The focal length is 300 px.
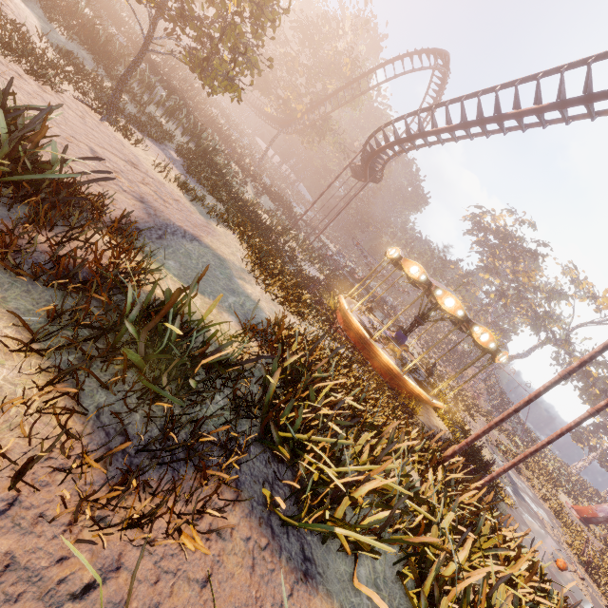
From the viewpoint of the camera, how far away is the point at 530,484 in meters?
27.8

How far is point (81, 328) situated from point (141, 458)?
4.92 ft

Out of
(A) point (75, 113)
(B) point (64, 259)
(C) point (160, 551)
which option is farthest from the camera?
(A) point (75, 113)

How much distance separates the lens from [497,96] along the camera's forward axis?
14500 millimetres

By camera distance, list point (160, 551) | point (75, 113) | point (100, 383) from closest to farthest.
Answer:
point (160, 551) → point (100, 383) → point (75, 113)

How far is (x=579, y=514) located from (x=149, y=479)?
46713 mm

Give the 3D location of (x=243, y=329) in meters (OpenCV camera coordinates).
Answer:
(-1.15, 0.48, 5.79)

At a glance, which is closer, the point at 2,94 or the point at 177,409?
the point at 177,409

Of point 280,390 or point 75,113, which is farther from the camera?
point 75,113

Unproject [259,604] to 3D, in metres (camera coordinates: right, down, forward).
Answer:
(-0.37, 2.54, 2.56)

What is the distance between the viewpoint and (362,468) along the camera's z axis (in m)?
3.91

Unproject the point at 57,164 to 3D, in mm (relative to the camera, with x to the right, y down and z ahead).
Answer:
(-3576, -2019, 4410)

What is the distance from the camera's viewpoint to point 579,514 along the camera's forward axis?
3178 centimetres

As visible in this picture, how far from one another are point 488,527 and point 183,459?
6.45m

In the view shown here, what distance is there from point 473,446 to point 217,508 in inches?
717

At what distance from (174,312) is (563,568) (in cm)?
2295

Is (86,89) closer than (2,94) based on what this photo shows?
No

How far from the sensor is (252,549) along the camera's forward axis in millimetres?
2861

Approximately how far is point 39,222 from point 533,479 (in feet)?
129

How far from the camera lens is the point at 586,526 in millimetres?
28891

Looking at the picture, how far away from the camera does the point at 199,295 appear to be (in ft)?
18.4

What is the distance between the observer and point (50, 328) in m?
3.03

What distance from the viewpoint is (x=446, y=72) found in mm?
31594
